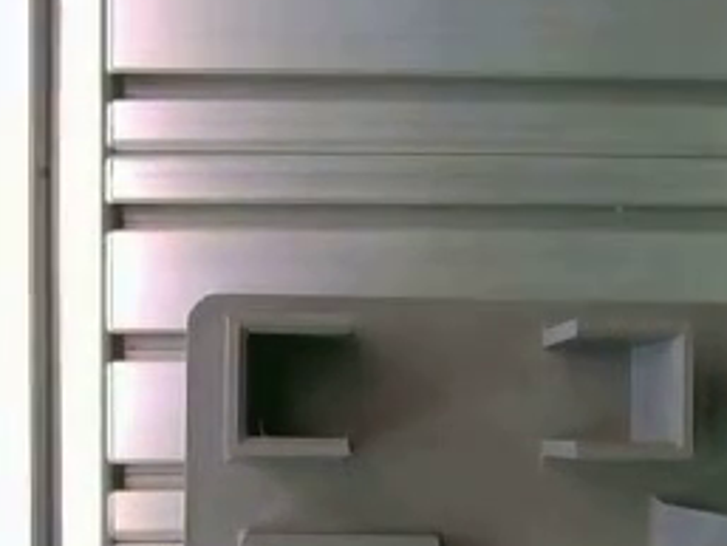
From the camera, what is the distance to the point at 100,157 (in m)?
0.350

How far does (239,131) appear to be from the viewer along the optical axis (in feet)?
1.163

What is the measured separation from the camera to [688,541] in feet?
1.029

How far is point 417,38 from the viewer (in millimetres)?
361

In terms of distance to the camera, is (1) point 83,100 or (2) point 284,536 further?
(1) point 83,100

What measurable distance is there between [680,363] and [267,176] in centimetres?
13.6

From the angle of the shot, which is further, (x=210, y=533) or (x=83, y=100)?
(x=83, y=100)

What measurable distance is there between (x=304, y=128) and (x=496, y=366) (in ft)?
0.310

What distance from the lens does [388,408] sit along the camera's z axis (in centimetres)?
33.9

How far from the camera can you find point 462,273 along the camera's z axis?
35.1 centimetres

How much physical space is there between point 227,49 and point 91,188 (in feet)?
0.197

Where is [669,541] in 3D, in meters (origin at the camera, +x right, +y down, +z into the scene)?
(0.091, 0.080, 0.330)

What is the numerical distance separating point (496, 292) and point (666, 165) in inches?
2.66

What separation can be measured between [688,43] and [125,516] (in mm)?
229

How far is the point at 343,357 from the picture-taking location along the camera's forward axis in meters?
0.341

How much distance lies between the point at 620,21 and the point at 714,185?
59 mm

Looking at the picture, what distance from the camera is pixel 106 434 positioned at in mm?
341

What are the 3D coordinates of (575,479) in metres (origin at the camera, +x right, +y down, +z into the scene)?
(0.065, 0.063, 0.339)

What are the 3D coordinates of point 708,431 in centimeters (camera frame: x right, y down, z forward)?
(10.6, 4.9, 34.4)

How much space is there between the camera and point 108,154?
352 millimetres
